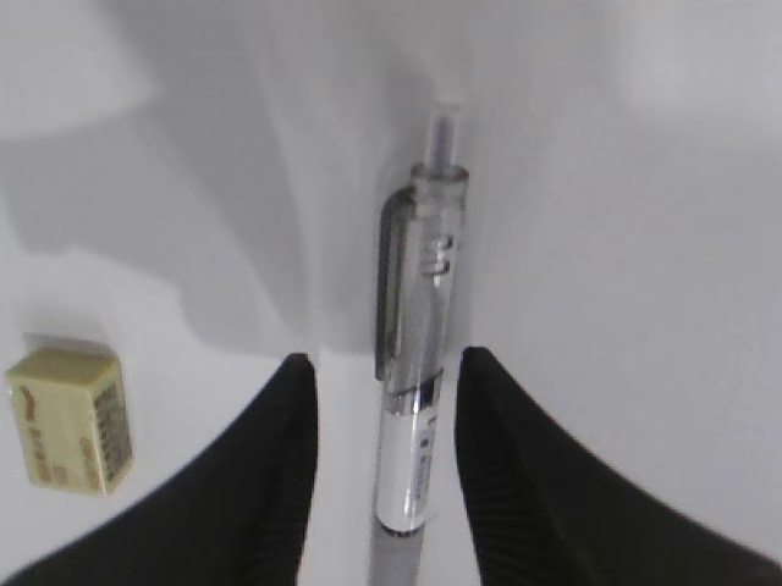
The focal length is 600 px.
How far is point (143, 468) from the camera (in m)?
0.155
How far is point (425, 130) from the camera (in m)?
0.109
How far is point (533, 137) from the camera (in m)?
0.107
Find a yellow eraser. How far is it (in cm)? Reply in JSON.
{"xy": [67, 419], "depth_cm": 13.6}
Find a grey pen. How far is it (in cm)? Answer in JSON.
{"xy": [412, 403], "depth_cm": 12.6}
